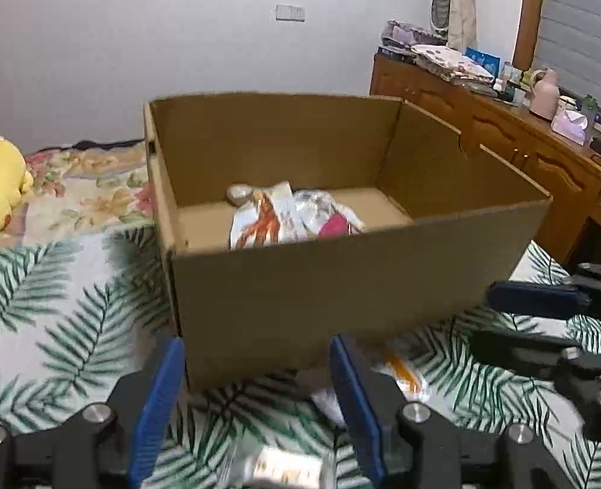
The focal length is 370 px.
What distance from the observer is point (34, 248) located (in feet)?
0.981

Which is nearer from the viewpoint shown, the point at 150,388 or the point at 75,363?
the point at 150,388

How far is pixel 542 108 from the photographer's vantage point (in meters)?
1.353

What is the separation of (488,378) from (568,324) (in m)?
0.162

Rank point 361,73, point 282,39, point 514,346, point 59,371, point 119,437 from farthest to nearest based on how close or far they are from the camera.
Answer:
point 361,73, point 282,39, point 59,371, point 514,346, point 119,437

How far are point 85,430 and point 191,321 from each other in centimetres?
11.1

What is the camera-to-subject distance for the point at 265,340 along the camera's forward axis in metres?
0.208

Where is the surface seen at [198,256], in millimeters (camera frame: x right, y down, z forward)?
(-42, 5, 149)

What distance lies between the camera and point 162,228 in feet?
0.516

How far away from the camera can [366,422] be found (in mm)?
80

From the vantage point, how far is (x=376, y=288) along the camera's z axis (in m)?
0.218

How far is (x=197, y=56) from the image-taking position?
1.686 m

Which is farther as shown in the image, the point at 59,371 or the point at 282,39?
the point at 282,39

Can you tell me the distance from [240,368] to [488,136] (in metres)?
1.649

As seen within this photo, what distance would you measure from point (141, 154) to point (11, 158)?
0.438 meters

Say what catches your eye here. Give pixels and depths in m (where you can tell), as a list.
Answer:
- gold label [282, 466]: 0.179 m
- pink packet [336, 226]
- wooden sideboard [529, 156]: 1.290 m
- white bedspread [47, 329]: 0.233 m
- brown cardboard box [339, 293]: 0.205 m

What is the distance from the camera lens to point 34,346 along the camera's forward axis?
217 millimetres

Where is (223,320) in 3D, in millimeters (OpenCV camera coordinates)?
(-39, 39, 182)
